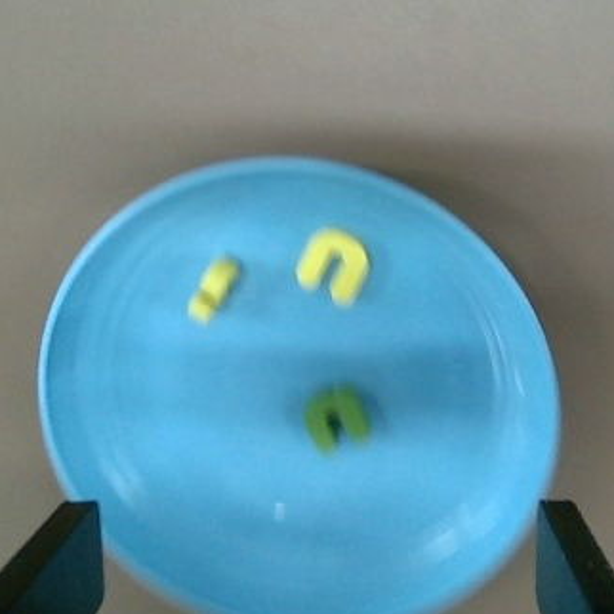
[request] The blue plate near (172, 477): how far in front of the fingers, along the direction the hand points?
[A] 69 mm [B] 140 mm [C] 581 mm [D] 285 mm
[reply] B
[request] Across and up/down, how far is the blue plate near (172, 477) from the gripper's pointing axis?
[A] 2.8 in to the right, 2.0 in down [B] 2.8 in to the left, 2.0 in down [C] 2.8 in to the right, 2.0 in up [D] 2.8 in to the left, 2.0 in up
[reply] B
